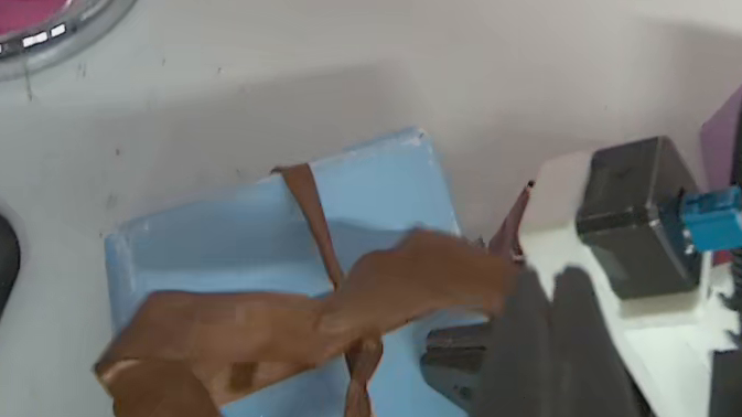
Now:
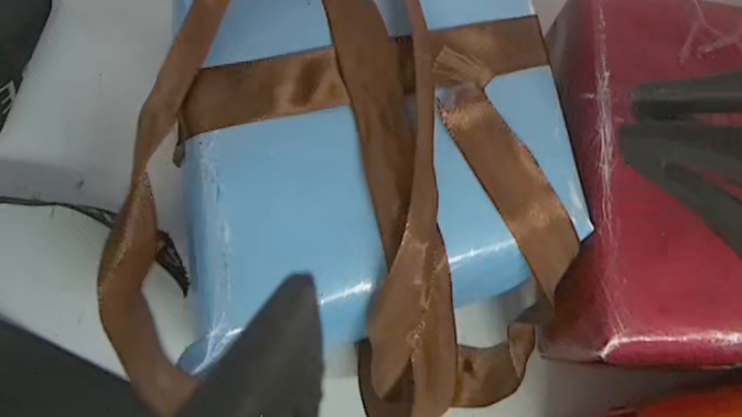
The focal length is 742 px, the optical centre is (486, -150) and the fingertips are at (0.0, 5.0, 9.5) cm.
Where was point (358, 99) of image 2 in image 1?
[291, 372]
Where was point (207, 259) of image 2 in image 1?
out of view
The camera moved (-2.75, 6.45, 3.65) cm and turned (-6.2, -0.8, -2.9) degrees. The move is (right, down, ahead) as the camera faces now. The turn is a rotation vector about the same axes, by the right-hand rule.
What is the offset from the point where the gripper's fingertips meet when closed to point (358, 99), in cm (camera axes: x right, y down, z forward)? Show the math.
Same point in image 1: (291, 372)
Lens distortion: small, but non-square pixels can throw off triangulation
Depth by eye ≈ 26.5 cm
Right of the camera ≈ -4.6 cm
Down from the camera ≈ 8.3 cm
From the fingertips = (right, down, depth) − fingertips = (-4.6, 8.3, 26.5) − (0.0, 5.0, 9.5) = (-4.6, 3.3, 17.0) cm
Between the fingers? no
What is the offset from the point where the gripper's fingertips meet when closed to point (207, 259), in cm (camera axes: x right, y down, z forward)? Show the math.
Same point in image 1: out of view, so can't triangulate
Depth by eye ≈ 23.2 cm
Right of the camera ≈ -8.8 cm
Down from the camera ≈ 12.0 cm
From the fingertips = (right, down, depth) − fingertips = (-8.8, 12.0, 23.2) − (0.0, 5.0, 9.5) = (-8.8, 7.0, 13.7) cm
Between the fingers? no
